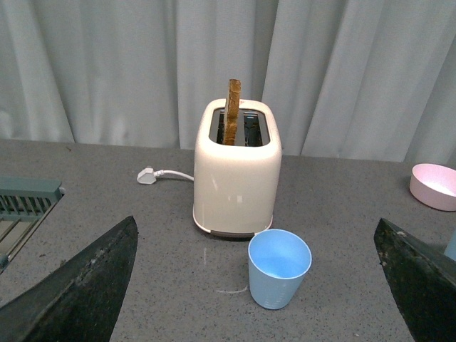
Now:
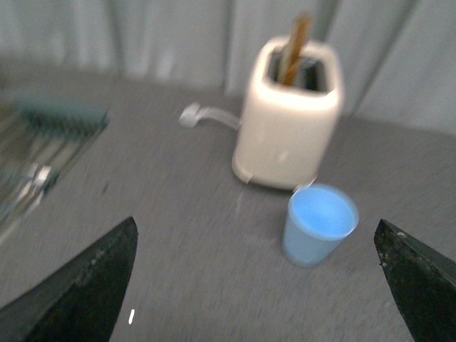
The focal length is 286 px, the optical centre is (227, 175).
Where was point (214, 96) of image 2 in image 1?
[169, 154]
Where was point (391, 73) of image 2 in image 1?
[324, 115]
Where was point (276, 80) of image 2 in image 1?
[221, 135]
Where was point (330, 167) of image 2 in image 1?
[285, 207]
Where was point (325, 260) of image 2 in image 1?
[293, 300]
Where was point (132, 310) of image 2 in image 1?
out of view
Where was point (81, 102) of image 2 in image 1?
[33, 177]
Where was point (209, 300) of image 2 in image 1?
out of view
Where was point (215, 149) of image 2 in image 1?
[174, 206]
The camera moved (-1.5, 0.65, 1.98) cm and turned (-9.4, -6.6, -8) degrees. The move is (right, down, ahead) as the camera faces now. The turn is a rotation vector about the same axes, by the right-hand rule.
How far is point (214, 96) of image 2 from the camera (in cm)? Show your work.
Same point in image 1: (169, 154)
Lens distortion: small
Without the rotation = (169, 154) rotated by (9.4, 6.6, 8) degrees = (208, 101)
Disparity in x = 208 - 214 = -6 px, too small to triangulate
Depth by eye ≈ 60.8 cm
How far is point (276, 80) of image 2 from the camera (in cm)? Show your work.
Same point in image 1: (221, 135)
Lens distortion: small
Without the rotation = (221, 135) rotated by (9.4, 6.6, 8) degrees = (264, 87)
Disparity in x = 264 - 276 = -12 px
Pixels from centre = 264 - 227 = 37 px
Depth = (focal length · move right - pixels from centre · move ahead) / disparity = (286 · (-1.5) - 37 · 1.98) / (-12) = (-429 - 73.26) / (-12) = -502.26 / (-12) = 41.9 cm
